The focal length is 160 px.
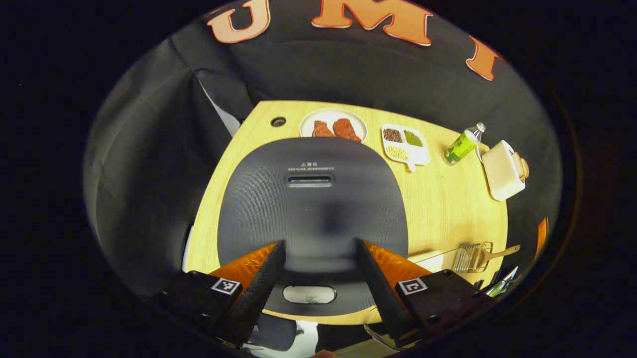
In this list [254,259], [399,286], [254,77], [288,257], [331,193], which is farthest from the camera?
[254,77]

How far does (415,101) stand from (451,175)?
0.329 metres

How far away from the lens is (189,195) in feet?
2.346

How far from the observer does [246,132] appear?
0.529 meters

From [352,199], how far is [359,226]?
3.5 cm

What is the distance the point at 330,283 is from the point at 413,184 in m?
0.380

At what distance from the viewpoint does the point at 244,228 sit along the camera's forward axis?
0.507 feet

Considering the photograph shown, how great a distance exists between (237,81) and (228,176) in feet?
2.108

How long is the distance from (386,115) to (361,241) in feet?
1.877

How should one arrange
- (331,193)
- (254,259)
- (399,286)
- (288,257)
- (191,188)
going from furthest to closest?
(191,188)
(331,193)
(288,257)
(254,259)
(399,286)

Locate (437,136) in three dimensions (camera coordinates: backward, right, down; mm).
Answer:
(-479, 468, -193)

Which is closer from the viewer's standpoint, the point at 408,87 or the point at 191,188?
the point at 408,87

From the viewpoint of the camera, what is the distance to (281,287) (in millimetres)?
124

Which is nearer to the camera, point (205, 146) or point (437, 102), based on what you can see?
point (437, 102)

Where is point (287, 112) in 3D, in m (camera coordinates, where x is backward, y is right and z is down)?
(-0.569, -0.124, -0.303)

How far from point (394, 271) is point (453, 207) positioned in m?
0.443

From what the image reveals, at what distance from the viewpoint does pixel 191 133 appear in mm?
637

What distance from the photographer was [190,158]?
2.251ft

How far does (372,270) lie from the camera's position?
96 millimetres

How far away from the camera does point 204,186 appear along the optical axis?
2.886ft

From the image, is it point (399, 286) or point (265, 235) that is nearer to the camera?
point (399, 286)

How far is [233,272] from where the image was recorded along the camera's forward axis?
0.080 metres

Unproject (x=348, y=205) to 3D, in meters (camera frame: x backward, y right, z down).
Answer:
(-0.169, 0.032, 0.032)
